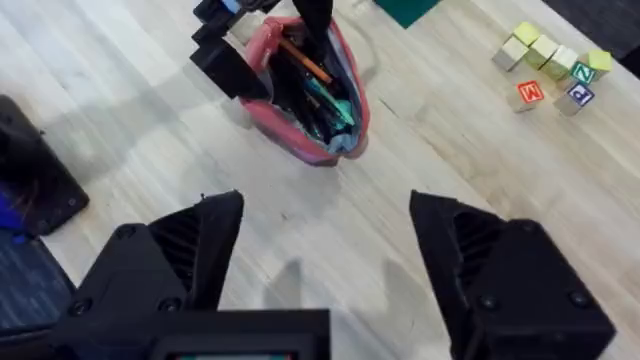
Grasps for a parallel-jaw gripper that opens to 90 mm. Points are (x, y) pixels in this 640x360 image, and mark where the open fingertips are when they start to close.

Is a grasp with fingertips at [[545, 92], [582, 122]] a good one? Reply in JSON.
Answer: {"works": true}

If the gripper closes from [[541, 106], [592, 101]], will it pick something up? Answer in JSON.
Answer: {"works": false, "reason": "off_balance"}

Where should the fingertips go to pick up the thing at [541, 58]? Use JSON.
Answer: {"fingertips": [[543, 88], [591, 119]]}

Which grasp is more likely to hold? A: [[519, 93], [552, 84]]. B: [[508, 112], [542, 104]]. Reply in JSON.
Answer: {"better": "B", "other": "finger_hits_object"}

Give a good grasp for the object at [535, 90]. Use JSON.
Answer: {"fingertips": [[497, 108], [548, 98]]}

